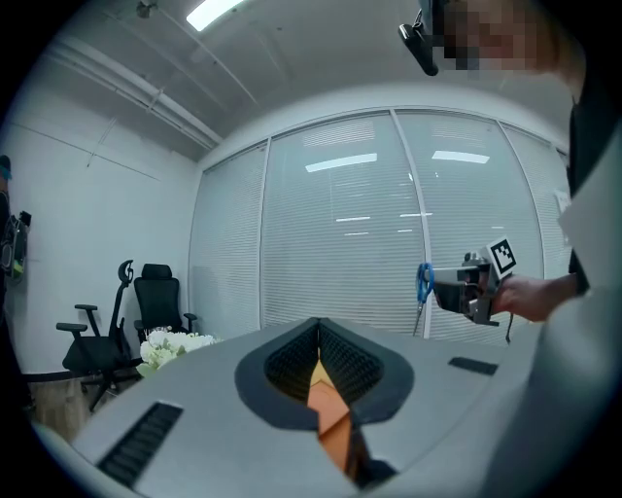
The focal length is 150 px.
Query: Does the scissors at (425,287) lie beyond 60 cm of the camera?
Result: no
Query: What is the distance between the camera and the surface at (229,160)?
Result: 136.4 cm
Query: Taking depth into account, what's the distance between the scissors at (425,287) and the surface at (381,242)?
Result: 61.1 cm
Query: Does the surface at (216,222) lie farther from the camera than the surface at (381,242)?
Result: yes
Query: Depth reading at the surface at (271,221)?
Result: 106.3 cm
